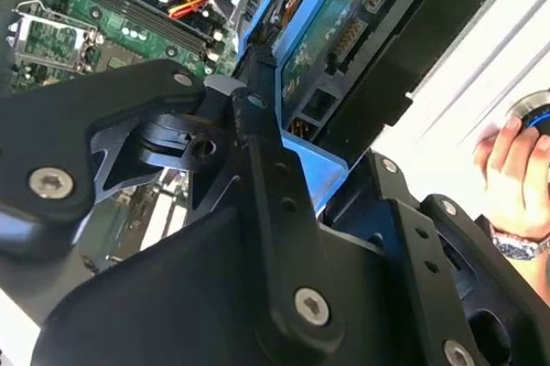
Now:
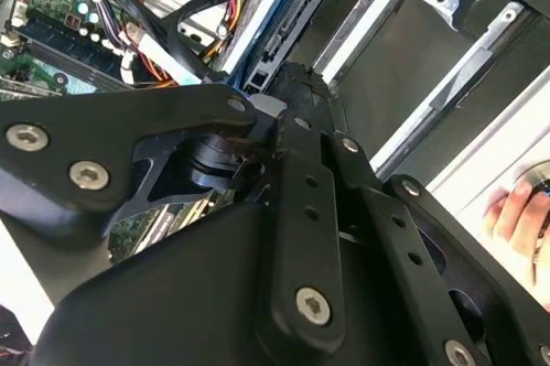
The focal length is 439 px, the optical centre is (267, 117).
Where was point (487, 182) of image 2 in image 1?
[479, 118]
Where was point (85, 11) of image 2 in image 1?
out of view
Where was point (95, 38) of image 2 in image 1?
out of view
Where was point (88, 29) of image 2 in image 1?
out of view
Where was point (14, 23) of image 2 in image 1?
out of view
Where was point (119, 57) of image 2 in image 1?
out of view
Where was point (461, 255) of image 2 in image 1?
on the gripper
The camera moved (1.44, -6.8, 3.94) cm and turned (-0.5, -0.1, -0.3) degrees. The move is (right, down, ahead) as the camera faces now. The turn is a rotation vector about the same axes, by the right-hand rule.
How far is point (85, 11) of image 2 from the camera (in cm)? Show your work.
Match in image 1: out of view, so can't triangulate
Depth: about 31.7 cm
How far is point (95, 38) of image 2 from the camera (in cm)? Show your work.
Match in image 1: out of view, so can't triangulate
Depth: about 32.4 cm
